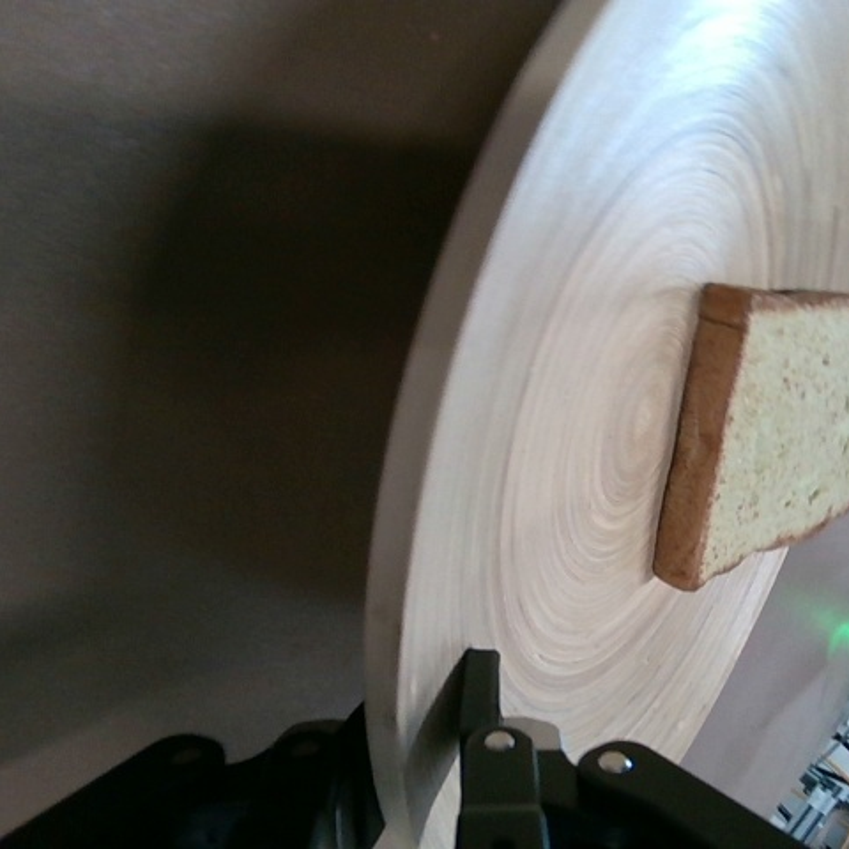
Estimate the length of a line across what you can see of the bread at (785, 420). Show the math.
Real size ≈ 10.5 cm
Opposite edges: (762, 549), (810, 292)
Size in pixels = √((810 − 762)² + (549 − 292)²) = 261 px
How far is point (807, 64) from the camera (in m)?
0.204
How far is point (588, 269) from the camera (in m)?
0.176
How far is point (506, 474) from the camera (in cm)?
16.9
